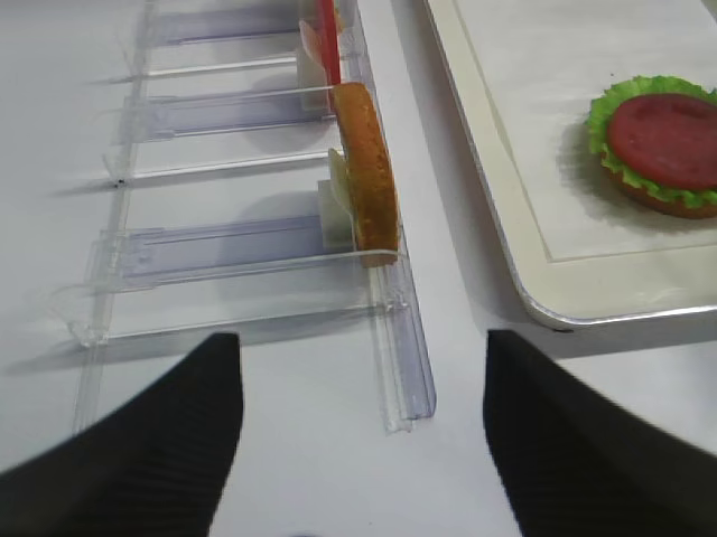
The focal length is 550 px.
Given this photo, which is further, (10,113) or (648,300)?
(10,113)

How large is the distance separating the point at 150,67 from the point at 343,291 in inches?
10.97

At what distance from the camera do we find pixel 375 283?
1.163ft

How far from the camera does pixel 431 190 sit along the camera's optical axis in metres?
0.398

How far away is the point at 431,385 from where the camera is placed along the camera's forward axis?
0.315 metres

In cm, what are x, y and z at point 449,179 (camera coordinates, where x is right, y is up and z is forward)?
(6.6, 4.7, 40.3)

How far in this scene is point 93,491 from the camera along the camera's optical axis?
6.1 centimetres

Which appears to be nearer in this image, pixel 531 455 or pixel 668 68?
pixel 531 455

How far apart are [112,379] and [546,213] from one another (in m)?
0.296

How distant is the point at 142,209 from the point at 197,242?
0.052 m

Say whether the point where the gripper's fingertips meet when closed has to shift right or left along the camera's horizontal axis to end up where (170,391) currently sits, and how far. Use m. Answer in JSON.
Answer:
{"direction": "left", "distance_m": 0.032}

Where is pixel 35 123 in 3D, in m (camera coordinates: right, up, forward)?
(-0.260, 0.096, 0.444)

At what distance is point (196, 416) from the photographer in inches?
3.55

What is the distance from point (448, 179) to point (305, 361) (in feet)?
0.560

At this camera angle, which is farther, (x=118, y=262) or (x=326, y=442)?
(x=118, y=262)

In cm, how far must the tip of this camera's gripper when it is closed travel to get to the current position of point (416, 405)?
20.1

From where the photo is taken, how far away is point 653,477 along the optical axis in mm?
65

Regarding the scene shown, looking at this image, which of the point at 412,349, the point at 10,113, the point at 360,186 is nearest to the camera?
the point at 360,186

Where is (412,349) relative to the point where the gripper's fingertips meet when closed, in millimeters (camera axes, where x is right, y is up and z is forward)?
(31, -36, 207)

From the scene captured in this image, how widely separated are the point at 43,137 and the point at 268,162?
0.182 m

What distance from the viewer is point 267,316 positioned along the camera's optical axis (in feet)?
1.128

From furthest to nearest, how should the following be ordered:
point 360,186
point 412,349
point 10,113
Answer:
point 10,113 > point 412,349 > point 360,186

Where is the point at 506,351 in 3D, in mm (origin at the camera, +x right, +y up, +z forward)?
(28, -21, 106)

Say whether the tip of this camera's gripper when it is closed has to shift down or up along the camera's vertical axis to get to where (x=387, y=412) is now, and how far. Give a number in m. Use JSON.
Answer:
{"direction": "down", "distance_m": 0.067}

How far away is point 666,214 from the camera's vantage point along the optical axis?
37.3 cm

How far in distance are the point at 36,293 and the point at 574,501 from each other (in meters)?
0.372

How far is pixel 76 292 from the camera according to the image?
36.0 centimetres
